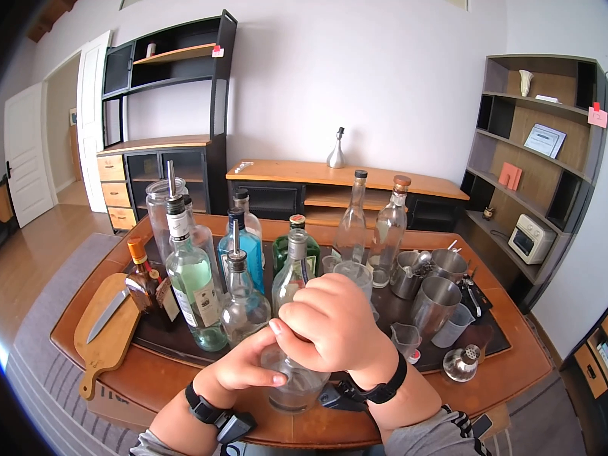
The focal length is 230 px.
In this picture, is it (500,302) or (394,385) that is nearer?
(394,385)

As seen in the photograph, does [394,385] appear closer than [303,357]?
No

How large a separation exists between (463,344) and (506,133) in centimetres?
199.9

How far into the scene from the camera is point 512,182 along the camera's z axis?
4.206 feet

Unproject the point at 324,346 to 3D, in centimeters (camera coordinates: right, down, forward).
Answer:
(1.5, 9.9, 17.8)

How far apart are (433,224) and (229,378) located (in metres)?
1.843

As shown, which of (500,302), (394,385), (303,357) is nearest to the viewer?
(303,357)

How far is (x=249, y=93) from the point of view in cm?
152.2

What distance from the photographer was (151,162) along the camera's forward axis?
5.133 ft

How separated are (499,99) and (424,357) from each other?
2.000 m

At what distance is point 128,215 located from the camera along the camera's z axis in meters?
1.568

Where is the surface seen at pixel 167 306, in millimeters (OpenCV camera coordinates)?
(-285, 161, 404)

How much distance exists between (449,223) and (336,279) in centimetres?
184.0

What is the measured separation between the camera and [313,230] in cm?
80.4

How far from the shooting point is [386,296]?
578 mm

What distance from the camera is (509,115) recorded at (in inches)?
48.59

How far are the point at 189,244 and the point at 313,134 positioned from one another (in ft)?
4.991

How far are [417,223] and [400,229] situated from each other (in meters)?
1.297

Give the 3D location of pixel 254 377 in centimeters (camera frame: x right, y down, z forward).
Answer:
(-5.9, 16.5, 21.8)

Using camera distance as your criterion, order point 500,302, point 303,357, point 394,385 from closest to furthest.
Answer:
1. point 303,357
2. point 394,385
3. point 500,302

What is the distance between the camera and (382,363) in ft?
0.694

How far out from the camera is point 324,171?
169.5cm
